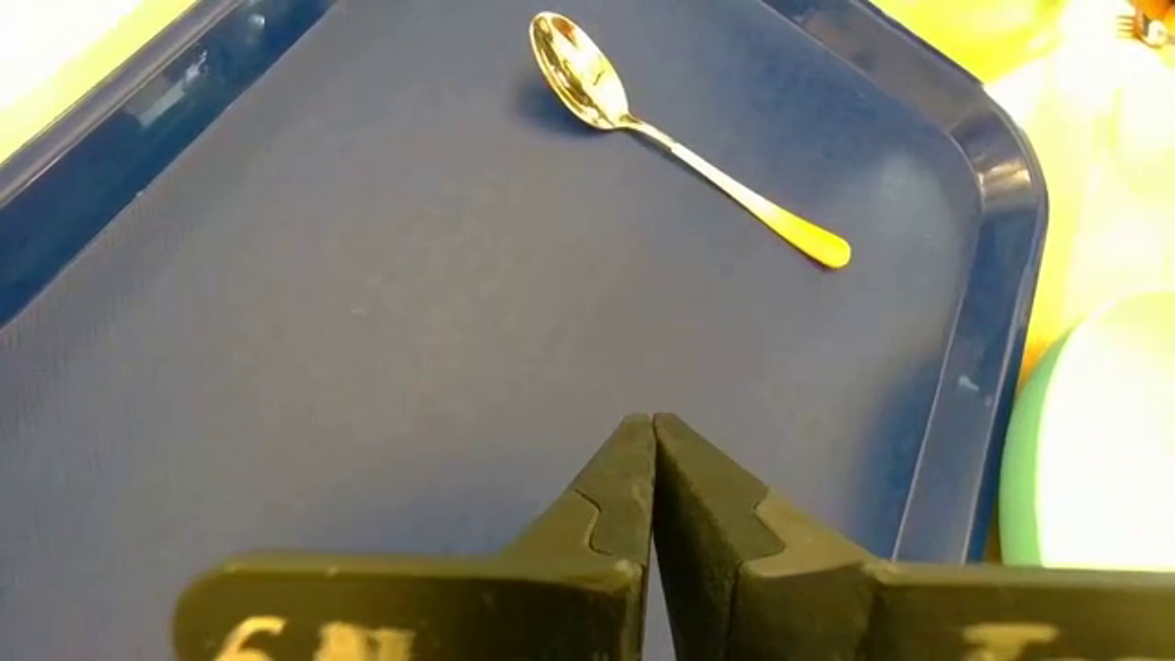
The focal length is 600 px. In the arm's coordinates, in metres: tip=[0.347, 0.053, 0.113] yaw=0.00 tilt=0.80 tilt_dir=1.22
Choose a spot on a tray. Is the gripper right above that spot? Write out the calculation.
Tray: pixel (990, 221)
Spot straight below the gripper: (521, 504)
Error right in the image ≈ 0.230 m
Error up in the image ≈ 0.143 m
Image right, in the arm's axes = (cos(yaw), sin(yaw)) = (cos(0.00), sin(0.00)) = (1.000, 0.000)
Image up, in the arm's axes = (-sin(yaw), cos(yaw)) = (0.000, 1.000)
Move = error right × image right + error up × image up = 0.230 × (1.000, 0.000) + 0.143 × (0.000, 1.000) = (0.230, 0.143) m
Target = tip + move = (0.347, 0.053) + (0.230, 0.143) = (0.577, 0.196) m
Length of the move = √(0.230² + 0.143²) = 0.271 m
Lined up (within 0.02 m)? 0.271 ≥ 0.02, so no
